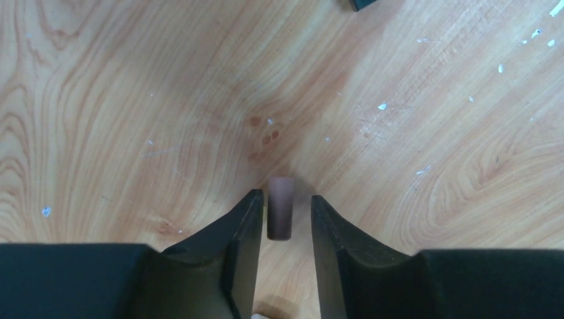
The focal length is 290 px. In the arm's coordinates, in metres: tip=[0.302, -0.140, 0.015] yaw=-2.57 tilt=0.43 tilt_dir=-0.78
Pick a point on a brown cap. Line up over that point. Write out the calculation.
Brown cap: pixel (281, 184)
Where the gripper would land: (285, 198)
Gap right in the picture ≈ -0.002 m
Gap up in the picture ≈ 0.008 m
Picture right, in the arm's axes = (cos(yaw), sin(yaw)) = (cos(-2.57), sin(-2.57)) = (-0.841, -0.541)
Picture up, in the arm's axes = (-sin(yaw), cos(yaw)) = (0.541, -0.841)
Move = gap right × picture right + gap up × picture up = -0.002 × (-0.841, -0.541) + 0.008 × (0.541, -0.841) = (0.006, -0.006) m
New position = tip + move = (0.302, -0.140) + (0.006, -0.006) = (0.308, -0.146) m
Distance to move = √(0.006² + (-0.006)²) = 0.008 m
Lined up before the move (within 0.02 m)? 0.008 < 0.02, so yes
